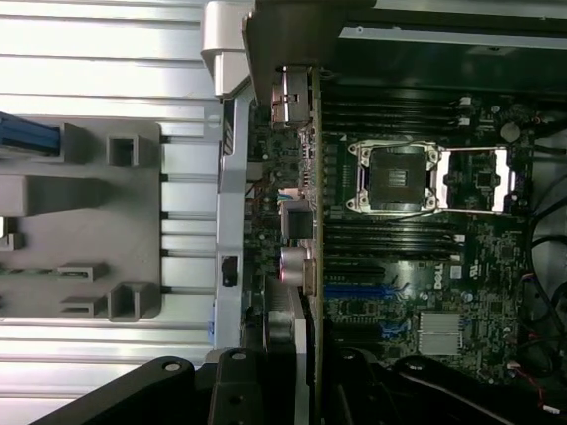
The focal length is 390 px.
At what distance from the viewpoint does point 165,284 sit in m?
0.415

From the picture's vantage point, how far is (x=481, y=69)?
0.323m

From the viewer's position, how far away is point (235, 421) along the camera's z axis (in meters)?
0.079

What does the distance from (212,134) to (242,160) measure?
26mm

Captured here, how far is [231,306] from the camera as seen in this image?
0.818 ft

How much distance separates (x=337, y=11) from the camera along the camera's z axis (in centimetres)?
9.7

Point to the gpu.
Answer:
(315,194)

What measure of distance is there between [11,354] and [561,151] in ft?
2.053

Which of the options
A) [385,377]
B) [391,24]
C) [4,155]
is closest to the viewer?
[385,377]

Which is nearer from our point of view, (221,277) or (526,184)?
(221,277)

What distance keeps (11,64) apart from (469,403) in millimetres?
485

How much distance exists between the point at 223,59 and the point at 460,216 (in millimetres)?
291

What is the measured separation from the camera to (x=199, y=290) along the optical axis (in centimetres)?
41.7

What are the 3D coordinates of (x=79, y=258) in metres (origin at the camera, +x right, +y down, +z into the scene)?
(-0.214, 0.048, 0.402)

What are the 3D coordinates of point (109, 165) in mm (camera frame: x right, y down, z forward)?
(-180, -48, 397)

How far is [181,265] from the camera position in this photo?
41.4cm

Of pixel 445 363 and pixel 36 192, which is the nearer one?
pixel 36 192

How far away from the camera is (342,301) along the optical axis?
407 mm
